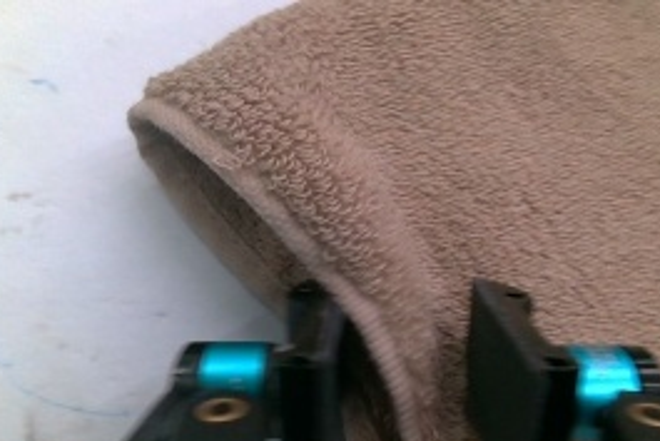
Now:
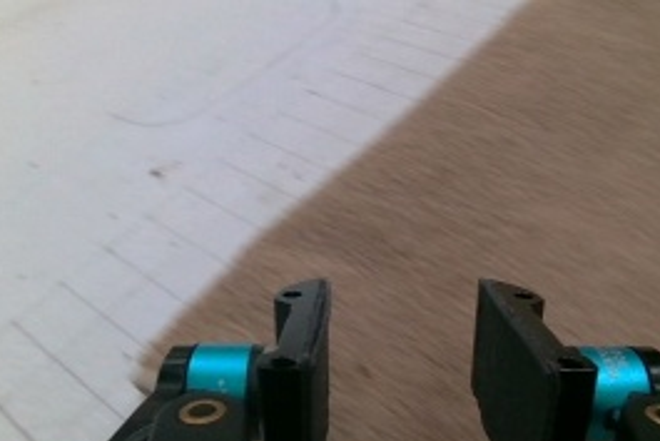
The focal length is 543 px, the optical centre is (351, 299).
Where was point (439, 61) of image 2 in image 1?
out of view
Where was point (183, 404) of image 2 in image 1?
on the gripper
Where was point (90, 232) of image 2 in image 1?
hidden
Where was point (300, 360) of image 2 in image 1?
on the gripper
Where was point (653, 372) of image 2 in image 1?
on the gripper
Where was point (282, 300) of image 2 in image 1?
on the gripper
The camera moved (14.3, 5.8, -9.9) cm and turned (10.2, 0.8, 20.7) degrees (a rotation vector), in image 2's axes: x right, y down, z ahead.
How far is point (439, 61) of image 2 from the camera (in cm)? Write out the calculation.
Match in image 1: out of view, so can't triangulate
Depth ≈ 26.4 cm
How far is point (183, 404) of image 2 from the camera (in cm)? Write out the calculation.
Match in image 1: it moves with the camera, so can't triangulate
Depth ≈ 7.2 cm
